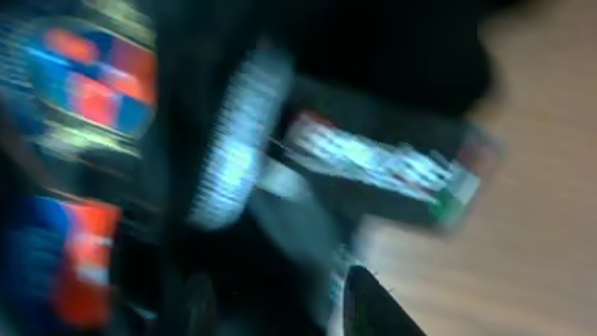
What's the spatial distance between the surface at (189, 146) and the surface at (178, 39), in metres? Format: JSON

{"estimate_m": 0.028}

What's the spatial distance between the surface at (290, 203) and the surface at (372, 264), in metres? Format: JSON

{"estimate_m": 0.064}

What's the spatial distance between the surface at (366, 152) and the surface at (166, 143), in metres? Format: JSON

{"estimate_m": 0.052}

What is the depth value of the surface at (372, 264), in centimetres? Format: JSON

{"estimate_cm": 18.8}

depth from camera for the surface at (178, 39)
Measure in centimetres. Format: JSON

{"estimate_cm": 12.1}

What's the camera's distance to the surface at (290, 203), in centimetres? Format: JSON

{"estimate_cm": 13.8}

